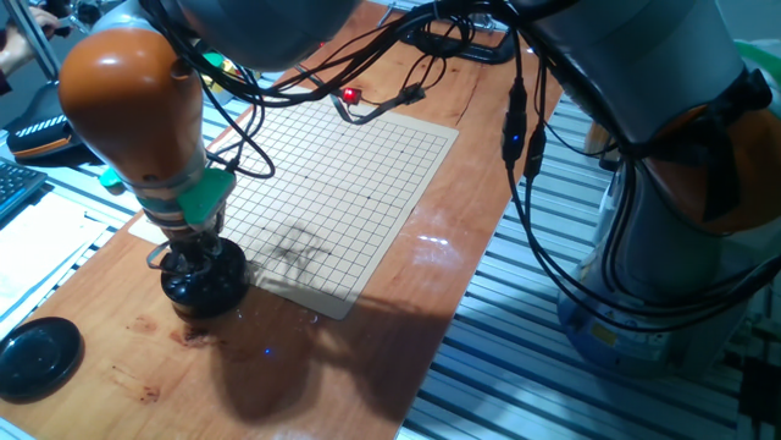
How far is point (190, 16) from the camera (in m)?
0.46
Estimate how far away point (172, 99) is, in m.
0.53
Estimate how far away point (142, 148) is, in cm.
54.7
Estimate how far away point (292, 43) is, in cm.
47.0
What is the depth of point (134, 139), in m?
0.53
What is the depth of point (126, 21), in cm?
57.1
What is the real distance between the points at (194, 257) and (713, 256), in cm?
69.2
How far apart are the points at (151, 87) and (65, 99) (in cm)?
7.5
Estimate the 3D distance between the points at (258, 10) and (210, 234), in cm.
45.8
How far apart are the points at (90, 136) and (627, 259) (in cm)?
59.7
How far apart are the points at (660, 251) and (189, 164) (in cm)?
54.8
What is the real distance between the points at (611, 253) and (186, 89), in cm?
52.1
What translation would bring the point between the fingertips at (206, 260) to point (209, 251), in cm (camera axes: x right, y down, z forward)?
0.4, -1.6, -0.1
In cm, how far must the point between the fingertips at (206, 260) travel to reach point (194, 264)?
5.4
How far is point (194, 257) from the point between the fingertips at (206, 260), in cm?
5.4
